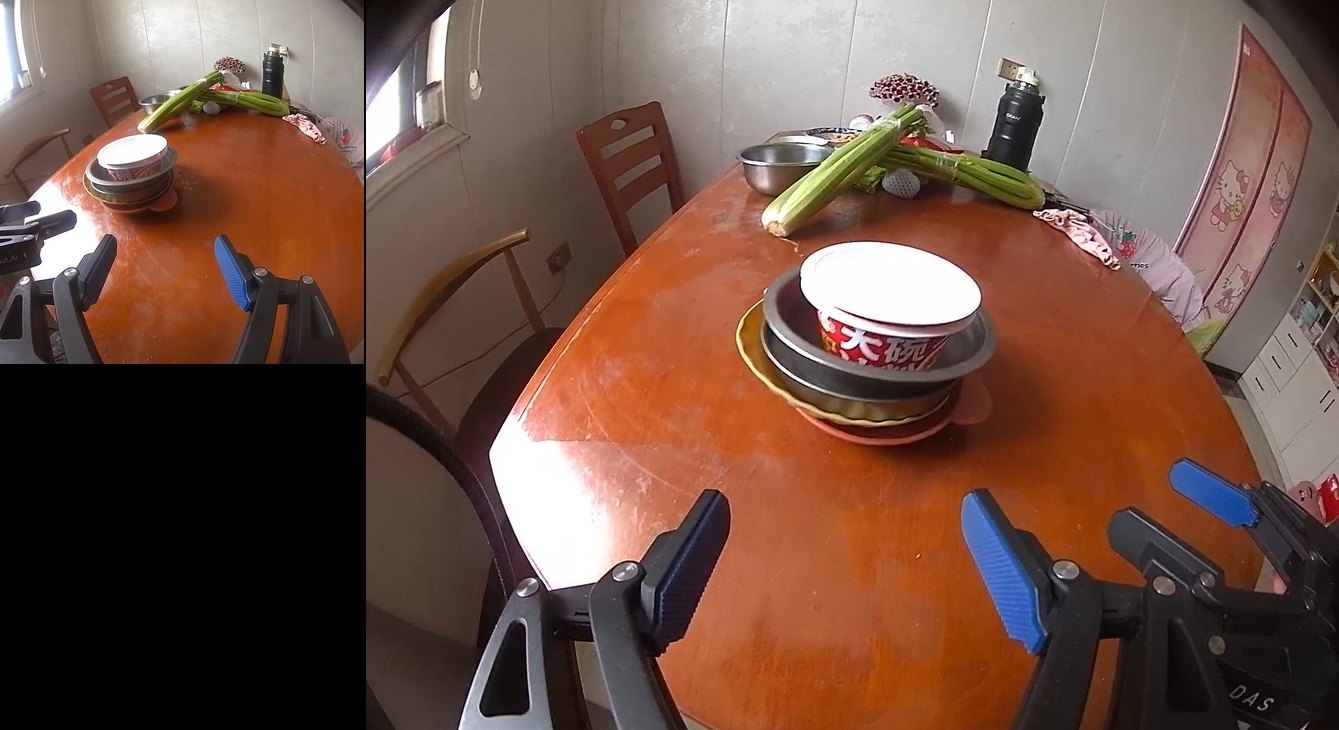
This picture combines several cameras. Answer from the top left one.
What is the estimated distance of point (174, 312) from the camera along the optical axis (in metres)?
0.153

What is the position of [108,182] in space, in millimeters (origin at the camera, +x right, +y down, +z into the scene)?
(-98, -1, 216)

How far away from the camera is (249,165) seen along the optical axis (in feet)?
1.156

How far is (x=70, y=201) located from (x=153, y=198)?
196mm

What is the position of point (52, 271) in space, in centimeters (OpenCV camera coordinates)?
(-19.8, 13.6, 18.4)

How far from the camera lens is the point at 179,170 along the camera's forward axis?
1.145 ft

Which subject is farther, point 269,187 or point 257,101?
point 257,101

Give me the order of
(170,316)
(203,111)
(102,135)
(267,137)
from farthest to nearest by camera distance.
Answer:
1. (203,111)
2. (102,135)
3. (267,137)
4. (170,316)

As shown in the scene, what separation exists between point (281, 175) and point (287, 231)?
0.467ft

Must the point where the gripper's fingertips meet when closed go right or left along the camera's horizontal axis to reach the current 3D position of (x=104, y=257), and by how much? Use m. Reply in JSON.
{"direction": "left", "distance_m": 0.036}

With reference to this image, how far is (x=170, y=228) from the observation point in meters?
0.246

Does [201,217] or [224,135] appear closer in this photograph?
[201,217]

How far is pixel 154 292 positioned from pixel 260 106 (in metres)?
0.670

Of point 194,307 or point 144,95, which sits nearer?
point 194,307

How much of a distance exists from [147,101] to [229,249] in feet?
2.212

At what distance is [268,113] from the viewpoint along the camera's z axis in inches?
22.98

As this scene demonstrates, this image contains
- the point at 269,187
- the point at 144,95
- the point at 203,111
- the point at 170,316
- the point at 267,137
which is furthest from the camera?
the point at 144,95

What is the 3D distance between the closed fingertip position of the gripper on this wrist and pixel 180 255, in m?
0.100

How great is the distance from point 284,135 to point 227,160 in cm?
26.7

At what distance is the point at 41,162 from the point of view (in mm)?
816

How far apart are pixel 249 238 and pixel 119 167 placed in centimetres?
20.2

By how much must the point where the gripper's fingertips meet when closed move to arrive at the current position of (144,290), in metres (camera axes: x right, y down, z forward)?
(-0.033, 0.086, 0.048)

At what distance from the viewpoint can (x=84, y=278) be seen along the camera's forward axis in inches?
2.52

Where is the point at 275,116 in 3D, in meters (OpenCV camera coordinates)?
(0.379, -0.264, 0.589)

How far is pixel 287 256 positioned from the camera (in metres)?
0.192

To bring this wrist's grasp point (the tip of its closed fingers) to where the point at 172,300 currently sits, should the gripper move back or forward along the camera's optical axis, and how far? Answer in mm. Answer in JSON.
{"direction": "forward", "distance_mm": 38}

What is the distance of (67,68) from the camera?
2.769 ft
